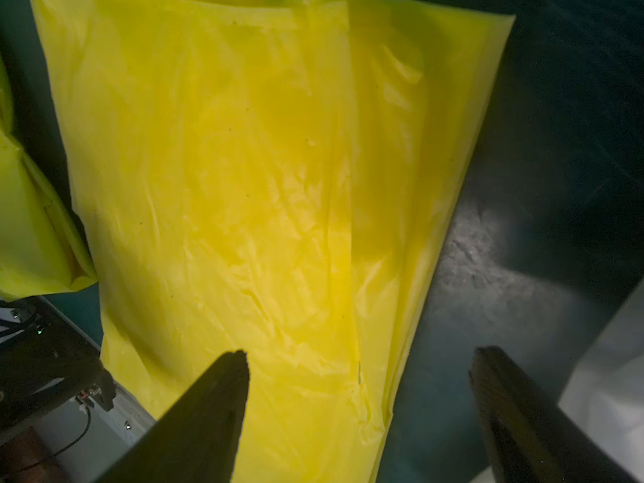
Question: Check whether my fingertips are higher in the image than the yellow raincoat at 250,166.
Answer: No.

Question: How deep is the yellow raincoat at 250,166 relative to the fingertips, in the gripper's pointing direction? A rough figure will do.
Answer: 2 in.

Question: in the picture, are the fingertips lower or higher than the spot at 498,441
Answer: Higher.

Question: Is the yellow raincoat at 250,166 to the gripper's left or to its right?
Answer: Left.

